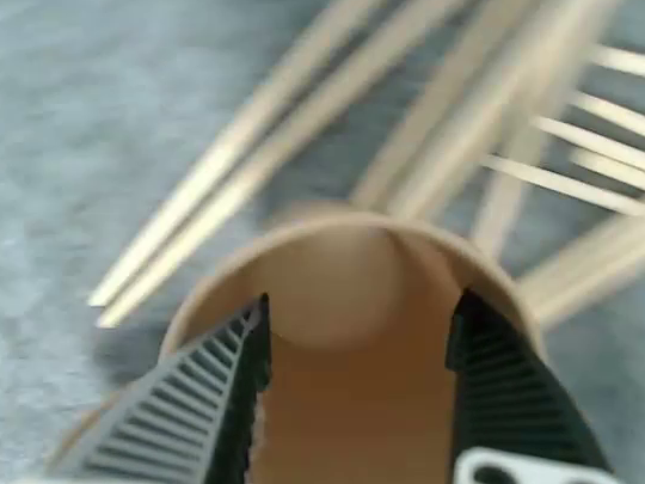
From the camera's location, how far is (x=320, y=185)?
190 mm

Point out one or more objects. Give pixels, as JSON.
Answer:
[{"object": "paper cup", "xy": [348, 430]}]

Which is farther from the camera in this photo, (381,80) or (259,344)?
(381,80)

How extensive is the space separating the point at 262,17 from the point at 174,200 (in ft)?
0.227

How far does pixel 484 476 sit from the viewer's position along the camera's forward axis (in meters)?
0.075

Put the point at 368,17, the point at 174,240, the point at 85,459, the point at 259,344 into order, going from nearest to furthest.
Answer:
the point at 85,459, the point at 259,344, the point at 368,17, the point at 174,240

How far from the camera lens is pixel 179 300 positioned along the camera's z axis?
20.7 centimetres

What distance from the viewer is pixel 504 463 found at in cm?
7.6

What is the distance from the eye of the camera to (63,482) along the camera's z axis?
75mm

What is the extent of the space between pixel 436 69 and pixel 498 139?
0.104 feet

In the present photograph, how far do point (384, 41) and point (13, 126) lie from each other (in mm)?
130

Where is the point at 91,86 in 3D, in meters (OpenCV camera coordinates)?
(-0.078, -0.052, 0.183)

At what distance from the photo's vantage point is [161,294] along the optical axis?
8.14 inches

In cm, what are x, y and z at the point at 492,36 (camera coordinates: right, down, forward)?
(5.4, -6.6, 17.2)

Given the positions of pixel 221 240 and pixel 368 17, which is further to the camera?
pixel 221 240

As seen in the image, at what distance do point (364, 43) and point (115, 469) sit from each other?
142mm

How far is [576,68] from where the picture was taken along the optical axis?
17.4 centimetres

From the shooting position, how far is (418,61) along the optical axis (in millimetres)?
176
